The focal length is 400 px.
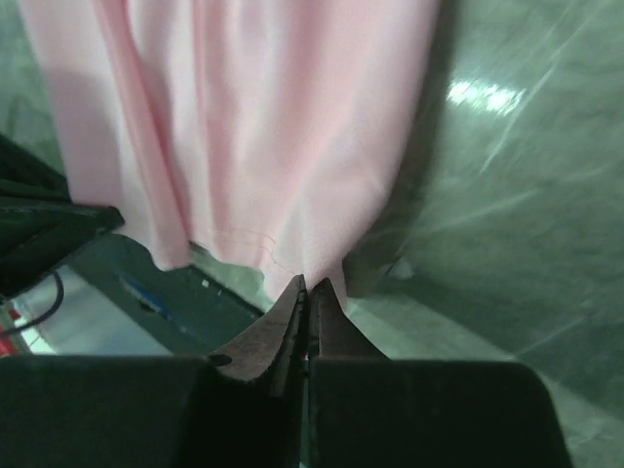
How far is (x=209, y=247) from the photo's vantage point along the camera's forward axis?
0.216 meters

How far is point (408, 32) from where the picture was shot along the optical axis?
0.344 ft

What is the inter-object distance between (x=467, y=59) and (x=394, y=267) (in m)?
0.075

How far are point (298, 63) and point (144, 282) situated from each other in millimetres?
251

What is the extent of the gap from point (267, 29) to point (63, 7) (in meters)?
0.141

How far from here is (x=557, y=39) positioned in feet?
0.289

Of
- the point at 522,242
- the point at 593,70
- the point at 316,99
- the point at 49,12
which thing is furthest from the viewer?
the point at 49,12

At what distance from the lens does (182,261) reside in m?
0.240

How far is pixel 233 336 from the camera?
262 millimetres

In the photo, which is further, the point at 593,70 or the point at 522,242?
the point at 522,242

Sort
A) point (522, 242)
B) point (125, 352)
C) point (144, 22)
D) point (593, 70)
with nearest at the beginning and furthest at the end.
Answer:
point (593, 70) < point (522, 242) < point (144, 22) < point (125, 352)

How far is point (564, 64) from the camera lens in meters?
0.089

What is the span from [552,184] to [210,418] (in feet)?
0.330

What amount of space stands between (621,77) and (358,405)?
0.094 metres

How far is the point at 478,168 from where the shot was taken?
0.370 feet

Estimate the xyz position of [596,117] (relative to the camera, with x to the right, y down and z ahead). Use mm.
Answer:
(65, -27, 89)

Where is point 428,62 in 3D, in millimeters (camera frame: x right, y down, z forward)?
(32, -47, 109)

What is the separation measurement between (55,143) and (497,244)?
13.22 inches

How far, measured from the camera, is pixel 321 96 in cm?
13.5

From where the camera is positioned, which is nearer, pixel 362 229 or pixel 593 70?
pixel 593 70

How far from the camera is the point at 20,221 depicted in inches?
9.45

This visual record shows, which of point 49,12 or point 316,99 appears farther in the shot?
point 49,12

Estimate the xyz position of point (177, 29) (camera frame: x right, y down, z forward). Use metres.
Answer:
(-0.055, -0.084, 0.166)
